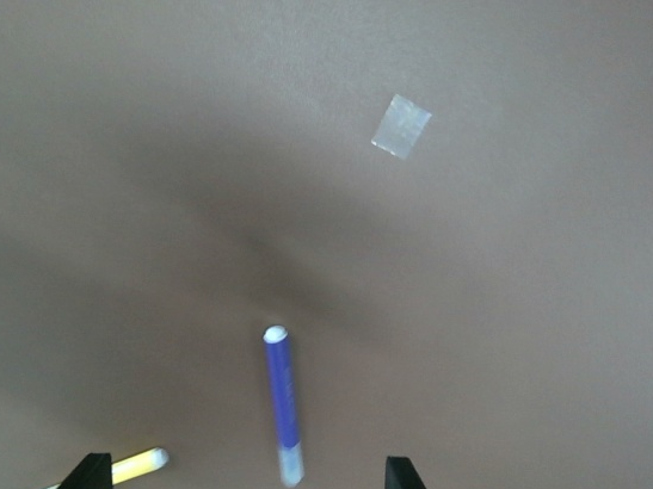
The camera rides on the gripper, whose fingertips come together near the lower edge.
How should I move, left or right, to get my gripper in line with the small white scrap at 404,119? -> right
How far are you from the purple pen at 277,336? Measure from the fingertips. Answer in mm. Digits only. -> 159
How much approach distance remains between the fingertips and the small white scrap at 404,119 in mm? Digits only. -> 117
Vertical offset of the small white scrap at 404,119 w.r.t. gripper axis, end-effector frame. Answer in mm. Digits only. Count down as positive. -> -152
